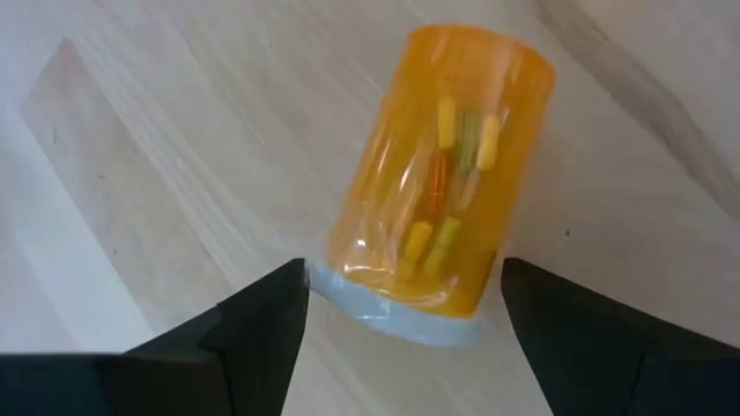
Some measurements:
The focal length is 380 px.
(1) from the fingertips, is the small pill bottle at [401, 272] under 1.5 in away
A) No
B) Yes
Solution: B
